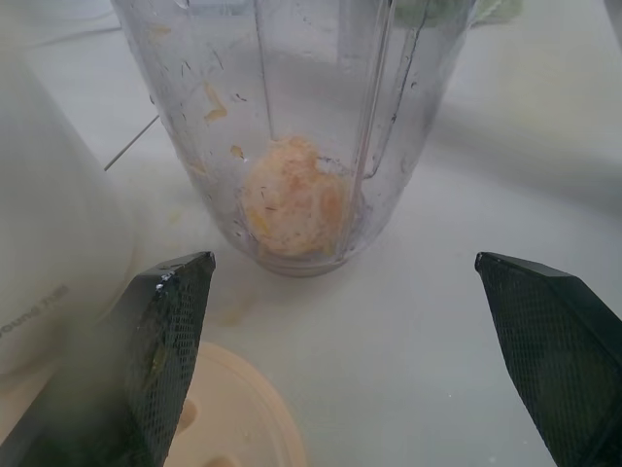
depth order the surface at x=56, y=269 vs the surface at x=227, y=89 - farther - The surface at x=56, y=269
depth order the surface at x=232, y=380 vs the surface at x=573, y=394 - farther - The surface at x=232, y=380
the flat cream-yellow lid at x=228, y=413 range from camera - 15 centimetres
